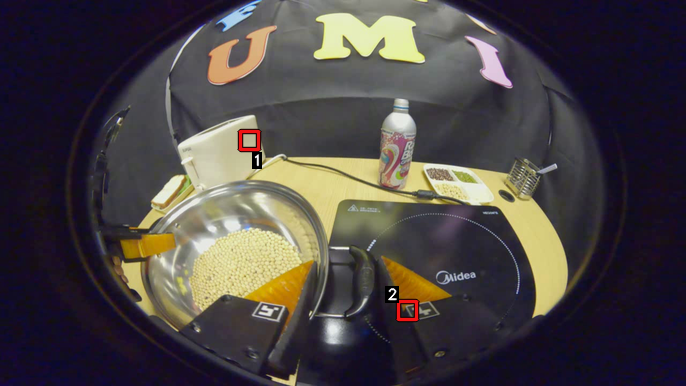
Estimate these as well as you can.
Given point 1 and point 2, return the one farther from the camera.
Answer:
point 1
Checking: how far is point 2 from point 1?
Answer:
48.9 centimetres
